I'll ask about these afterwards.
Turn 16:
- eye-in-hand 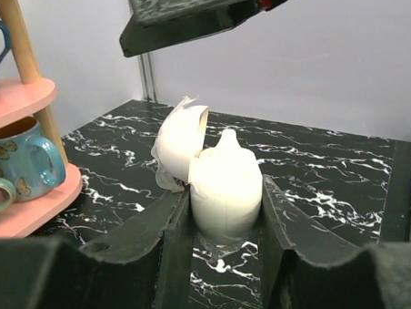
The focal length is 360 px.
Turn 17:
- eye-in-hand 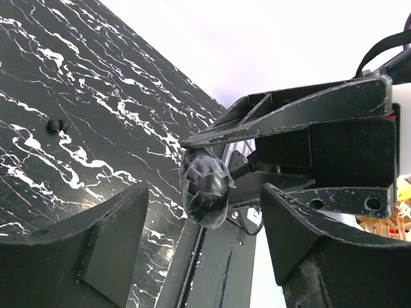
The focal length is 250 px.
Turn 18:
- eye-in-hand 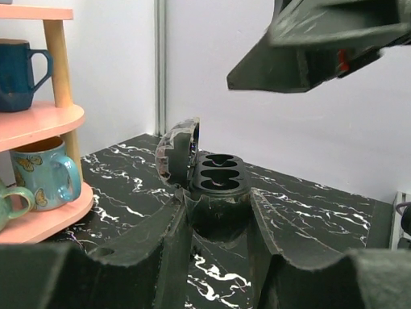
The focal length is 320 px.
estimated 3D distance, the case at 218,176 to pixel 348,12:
0.130 metres
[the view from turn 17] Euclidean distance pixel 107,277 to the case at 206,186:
0.058 metres
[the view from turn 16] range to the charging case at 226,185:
0.110 metres
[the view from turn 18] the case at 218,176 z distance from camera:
0.138 metres
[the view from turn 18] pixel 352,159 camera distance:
0.775 metres
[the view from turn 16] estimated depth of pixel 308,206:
0.558 metres
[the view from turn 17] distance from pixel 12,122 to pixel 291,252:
0.388 metres
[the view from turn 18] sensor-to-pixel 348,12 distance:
0.181 metres
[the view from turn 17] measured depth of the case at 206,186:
0.125 metres
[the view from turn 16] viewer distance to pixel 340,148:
0.701 metres
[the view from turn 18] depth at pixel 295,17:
0.173 metres
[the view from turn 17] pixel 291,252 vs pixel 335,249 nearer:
pixel 335,249
